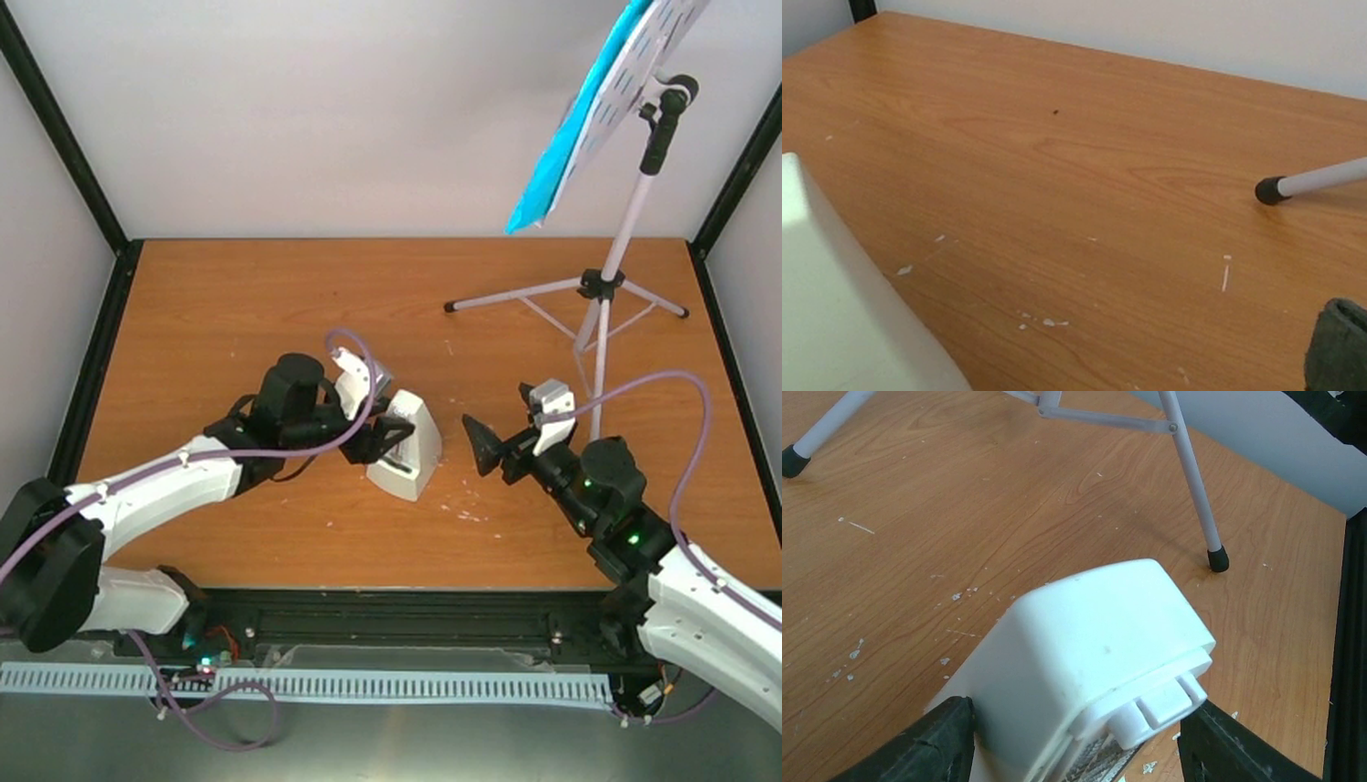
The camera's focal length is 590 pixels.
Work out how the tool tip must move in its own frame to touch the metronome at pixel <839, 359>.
left 0.053 m; down 0.066 m; forward 0.045 m
